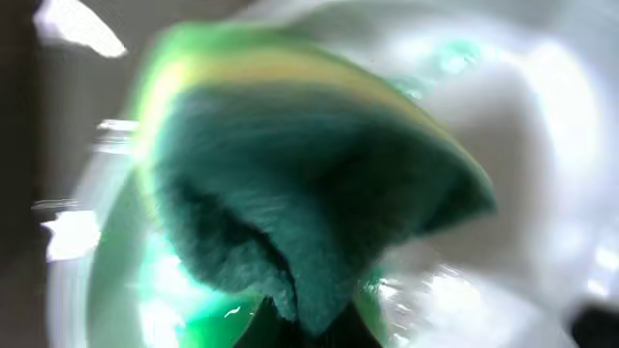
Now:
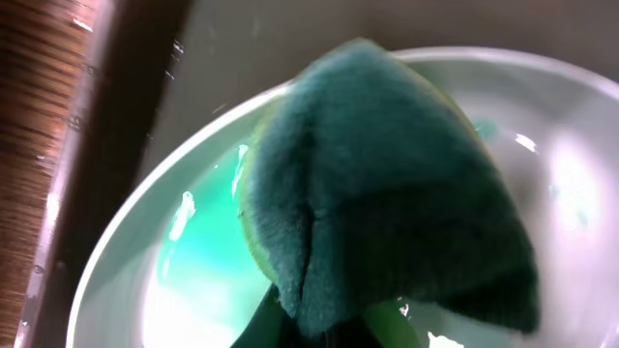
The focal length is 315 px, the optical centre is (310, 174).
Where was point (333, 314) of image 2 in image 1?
on the gripper
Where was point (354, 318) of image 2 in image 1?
on the gripper
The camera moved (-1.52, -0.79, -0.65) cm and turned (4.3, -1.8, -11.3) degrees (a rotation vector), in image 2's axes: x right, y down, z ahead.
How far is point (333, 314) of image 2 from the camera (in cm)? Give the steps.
Same point in image 1: it moves with the camera, so can't triangulate
Depth by eye ≈ 6.7 cm
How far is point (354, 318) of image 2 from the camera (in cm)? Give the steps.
Same point in image 1: it moves with the camera, so can't triangulate
Depth by eye ≈ 6.5 cm
